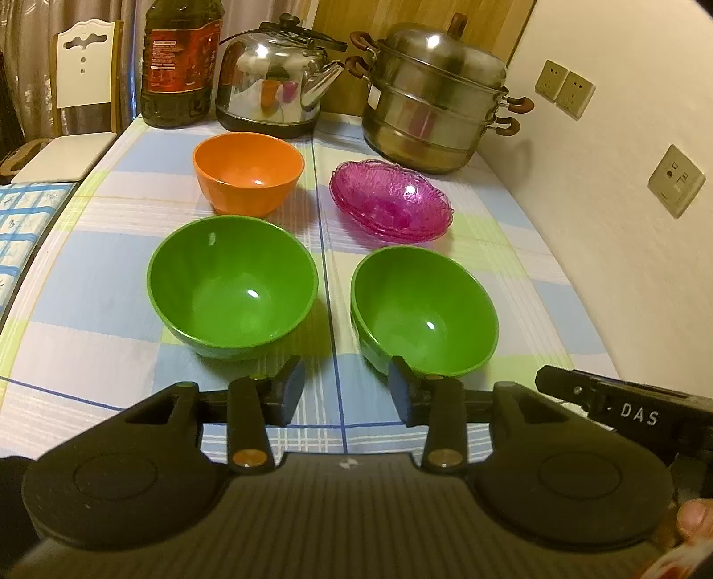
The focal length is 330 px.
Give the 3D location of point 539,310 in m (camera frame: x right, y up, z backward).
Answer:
(0.297, -0.043, -0.453)

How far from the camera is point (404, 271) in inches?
13.79

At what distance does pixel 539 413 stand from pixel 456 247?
449mm

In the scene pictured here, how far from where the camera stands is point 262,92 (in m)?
0.527

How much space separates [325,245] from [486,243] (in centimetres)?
28.4

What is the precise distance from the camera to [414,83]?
0.508 meters

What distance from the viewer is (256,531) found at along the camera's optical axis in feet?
0.133

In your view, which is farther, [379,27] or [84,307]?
[379,27]

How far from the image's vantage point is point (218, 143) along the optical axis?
41.6 cm

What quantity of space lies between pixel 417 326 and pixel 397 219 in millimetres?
196

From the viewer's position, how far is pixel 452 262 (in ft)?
1.121

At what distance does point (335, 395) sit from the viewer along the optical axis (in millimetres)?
302

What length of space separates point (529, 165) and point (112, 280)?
2.636ft

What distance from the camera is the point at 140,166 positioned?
44.6 cm

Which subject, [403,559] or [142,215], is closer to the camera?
[403,559]

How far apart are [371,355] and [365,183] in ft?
1.025

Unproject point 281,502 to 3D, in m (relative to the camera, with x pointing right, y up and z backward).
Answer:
(-0.011, -0.038, -0.048)

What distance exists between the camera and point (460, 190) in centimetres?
63.2

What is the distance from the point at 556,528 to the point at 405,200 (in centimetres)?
50.8

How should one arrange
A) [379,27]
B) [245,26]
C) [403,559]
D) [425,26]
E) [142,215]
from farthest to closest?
[245,26], [379,27], [425,26], [142,215], [403,559]

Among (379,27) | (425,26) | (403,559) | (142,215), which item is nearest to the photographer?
(403,559)

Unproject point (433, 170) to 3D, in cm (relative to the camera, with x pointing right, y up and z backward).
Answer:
(17.0, 22.4, -62.2)

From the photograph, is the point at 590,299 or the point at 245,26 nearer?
the point at 590,299
